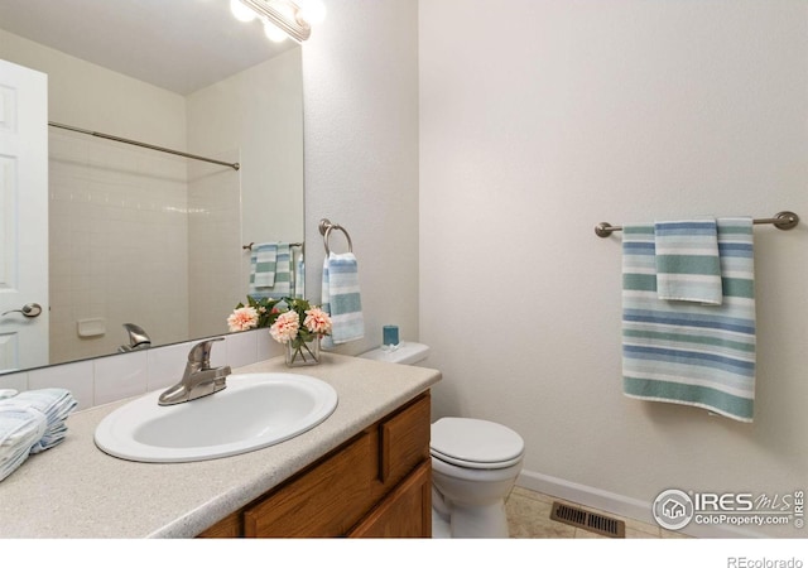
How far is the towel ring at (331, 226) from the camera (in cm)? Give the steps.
Opposite edges: (326, 218), (326, 255)
True size ≈ 14.1 cm
Apparent size = 255 − 218 = 37 px
Focal length ≈ 360 px
Distance = focal length × true size ÷ apparent size = 360 × 14.1 ÷ 37 = 137.2 cm
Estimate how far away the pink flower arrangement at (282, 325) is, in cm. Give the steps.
Opposite edges: (231, 312), (318, 359)
True size ≈ 29.8 cm
Apparent size = √((318 − 231)² + (359 − 312)²) = 99 px
Distance = focal length × true size ÷ apparent size = 360 × 29.8 ÷ 99 = 108.4 cm
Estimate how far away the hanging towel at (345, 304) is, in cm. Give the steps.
Opposite edges: (336, 253), (345, 343)
True size ≈ 32.3 cm
Apparent size = √((345 − 336)² + (343 − 253)²) = 90 px
Distance = focal length × true size ÷ apparent size = 360 × 32.3 ÷ 90 = 129.2 cm
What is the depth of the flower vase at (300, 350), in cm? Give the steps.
Opposite edges: (285, 352), (320, 352)
True size ≈ 10.8 cm
Apparent size = 320 − 285 = 35 px
Distance = focal length × true size ÷ apparent size = 360 × 10.8 ÷ 35 = 111.1 cm
